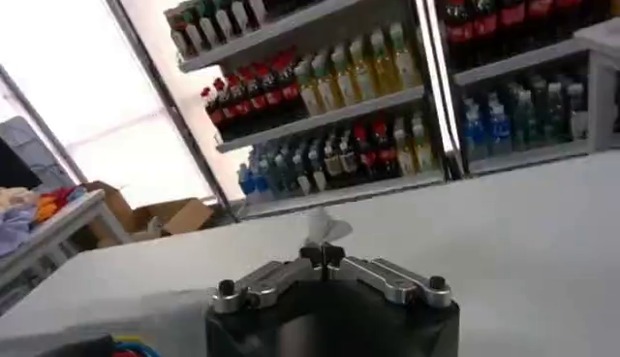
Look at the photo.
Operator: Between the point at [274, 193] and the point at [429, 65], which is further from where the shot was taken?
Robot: point at [274, 193]
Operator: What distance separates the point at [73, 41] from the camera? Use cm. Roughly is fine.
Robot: 204
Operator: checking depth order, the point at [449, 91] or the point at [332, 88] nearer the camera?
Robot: point at [449, 91]
